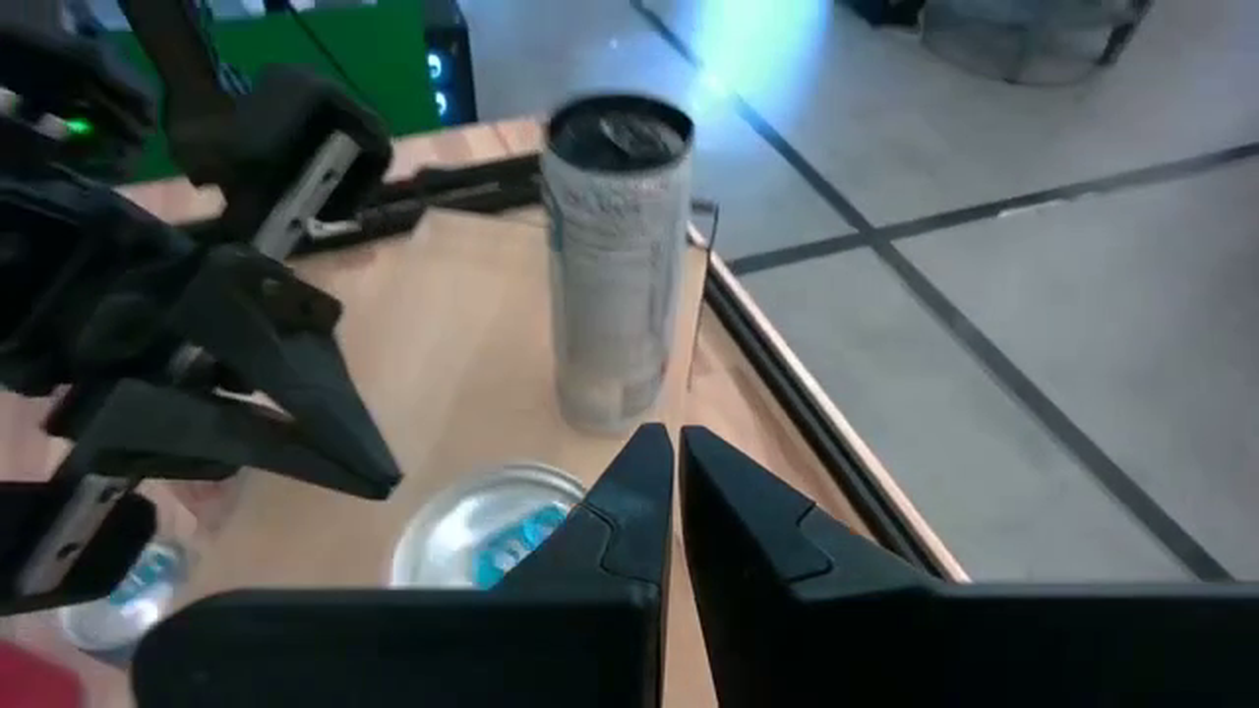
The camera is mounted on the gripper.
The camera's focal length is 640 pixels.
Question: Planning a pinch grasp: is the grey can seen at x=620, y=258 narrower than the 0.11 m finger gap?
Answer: Yes.

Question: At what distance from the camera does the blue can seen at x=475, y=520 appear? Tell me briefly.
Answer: 0.149 m.

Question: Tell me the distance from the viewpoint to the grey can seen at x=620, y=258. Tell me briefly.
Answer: 0.234 m.

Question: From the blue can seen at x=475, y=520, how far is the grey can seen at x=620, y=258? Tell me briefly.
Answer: Straight line: 0.116 m.

